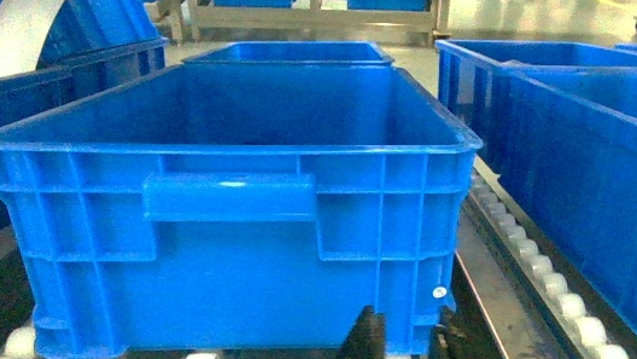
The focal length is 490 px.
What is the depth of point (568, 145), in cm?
51.7
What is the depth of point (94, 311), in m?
0.343
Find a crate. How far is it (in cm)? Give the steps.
Position in the image: (229, 233)
Endpoints: (5, 204), (463, 197)
Apparent size = sqrt((463 - 5)^2 + (204 - 197)^2) = 458 px
Actual size ≈ 29.9 cm
Depth = focal length * actual size / apparent size = 490 * 29.9 / 458 = 32.0 cm
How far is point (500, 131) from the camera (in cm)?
72.8
